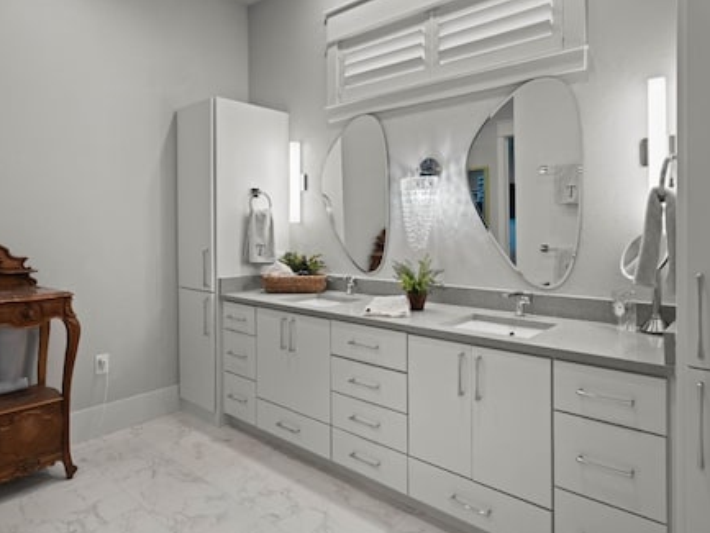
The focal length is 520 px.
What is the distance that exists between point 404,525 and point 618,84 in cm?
204

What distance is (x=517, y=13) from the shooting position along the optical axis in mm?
2314

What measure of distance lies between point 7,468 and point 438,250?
228 centimetres

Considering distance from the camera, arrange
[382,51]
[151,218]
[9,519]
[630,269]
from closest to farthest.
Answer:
1. [630,269]
2. [9,519]
3. [382,51]
4. [151,218]

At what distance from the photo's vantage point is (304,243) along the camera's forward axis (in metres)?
3.56

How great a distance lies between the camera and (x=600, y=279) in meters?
2.20

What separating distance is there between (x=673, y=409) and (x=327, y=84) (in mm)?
2653

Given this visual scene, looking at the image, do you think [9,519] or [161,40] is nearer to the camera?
[9,519]

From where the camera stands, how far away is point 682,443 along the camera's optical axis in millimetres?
1460

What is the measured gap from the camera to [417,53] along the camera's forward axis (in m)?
2.75

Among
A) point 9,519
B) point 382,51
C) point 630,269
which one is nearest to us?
point 630,269

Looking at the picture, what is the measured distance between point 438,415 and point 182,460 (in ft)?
5.01

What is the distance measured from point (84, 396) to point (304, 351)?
144cm

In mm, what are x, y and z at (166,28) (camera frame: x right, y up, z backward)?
(-1224, 1556, -3432)

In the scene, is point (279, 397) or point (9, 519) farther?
point (279, 397)

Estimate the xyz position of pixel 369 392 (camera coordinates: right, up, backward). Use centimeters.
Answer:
(7, -57, -242)

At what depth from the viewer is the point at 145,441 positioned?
3.17 m

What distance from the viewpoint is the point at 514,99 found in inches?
93.8

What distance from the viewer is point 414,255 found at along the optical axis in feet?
9.46

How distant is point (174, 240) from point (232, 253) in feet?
1.63

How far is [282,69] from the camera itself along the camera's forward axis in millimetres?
3626

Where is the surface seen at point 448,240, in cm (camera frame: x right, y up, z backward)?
(50, 14, -274)

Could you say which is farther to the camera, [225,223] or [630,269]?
[225,223]
